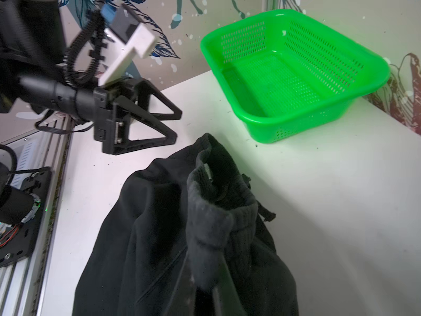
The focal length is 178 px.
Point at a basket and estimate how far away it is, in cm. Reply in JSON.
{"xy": [261, 120], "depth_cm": 28.2}
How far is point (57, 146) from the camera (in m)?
0.510
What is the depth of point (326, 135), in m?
0.354
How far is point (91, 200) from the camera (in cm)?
38.5
